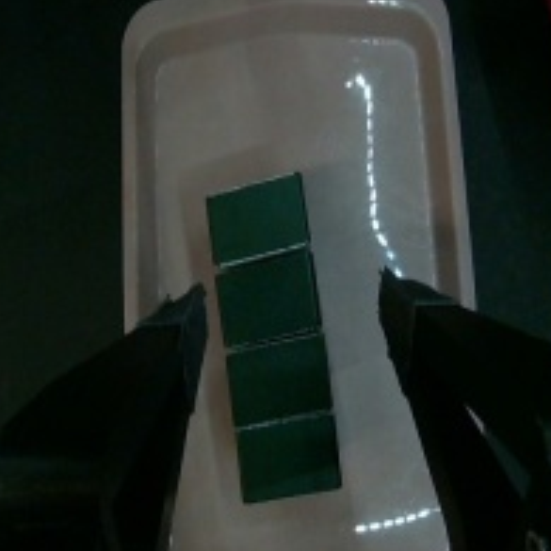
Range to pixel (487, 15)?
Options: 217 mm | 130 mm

217 mm

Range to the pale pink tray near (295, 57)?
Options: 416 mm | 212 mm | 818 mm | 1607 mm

212 mm

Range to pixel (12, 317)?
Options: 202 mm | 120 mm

202 mm

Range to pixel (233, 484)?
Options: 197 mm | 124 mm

197 mm

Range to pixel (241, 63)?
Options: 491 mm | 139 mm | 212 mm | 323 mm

212 mm

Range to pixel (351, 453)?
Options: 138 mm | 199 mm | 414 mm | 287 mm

199 mm

